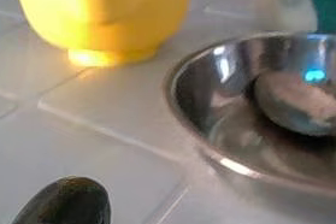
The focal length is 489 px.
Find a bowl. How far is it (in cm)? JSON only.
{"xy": [103, 1], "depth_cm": 25.4}
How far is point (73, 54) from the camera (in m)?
0.32
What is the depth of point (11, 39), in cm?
35.7
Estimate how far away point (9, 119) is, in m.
0.26
